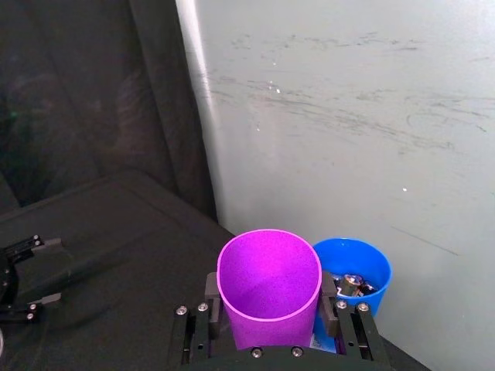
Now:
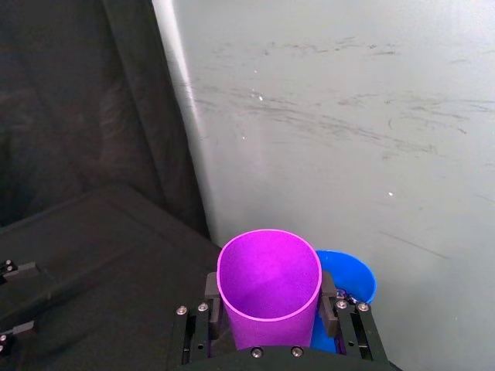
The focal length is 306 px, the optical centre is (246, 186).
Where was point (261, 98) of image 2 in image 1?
[278, 90]
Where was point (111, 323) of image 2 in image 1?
[129, 301]
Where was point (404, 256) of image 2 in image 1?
[415, 252]
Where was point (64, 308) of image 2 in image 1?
[83, 285]
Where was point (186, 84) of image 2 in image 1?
[202, 75]
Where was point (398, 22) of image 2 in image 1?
[423, 18]
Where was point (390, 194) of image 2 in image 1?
[405, 190]
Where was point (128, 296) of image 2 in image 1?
[144, 277]
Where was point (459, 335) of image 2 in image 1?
[466, 332]
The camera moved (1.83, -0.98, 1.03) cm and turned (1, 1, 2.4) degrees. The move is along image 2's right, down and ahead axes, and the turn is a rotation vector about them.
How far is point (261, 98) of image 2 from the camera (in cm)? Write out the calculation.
Same point in image 1: (278, 90)
Lens distortion: small
Without the rotation = (278, 90) rotated by (-1, -1, -2.4) degrees = (269, 95)
Parallax in x = 269 − 261 = 8 px, too small to triangulate
Depth ≈ 69.8 cm
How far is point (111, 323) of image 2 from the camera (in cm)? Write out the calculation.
Same point in image 1: (129, 301)
Lens distortion: small
Without the rotation = (129, 301) rotated by (-1, -1, -2.4) degrees = (127, 313)
Parallax in x = 127 − 111 = 16 px
Pixels from centre = 127 − 246 = -119 px
Depth = (focal length × move right − pixels from centre × move ahead) ÷ parallax = (306 × 1.83 − (-119) × 1.03) ÷ 16 = (559.98 − (-122.57)) ÷ 16 = 682.55 ÷ 16 = 42.7 cm
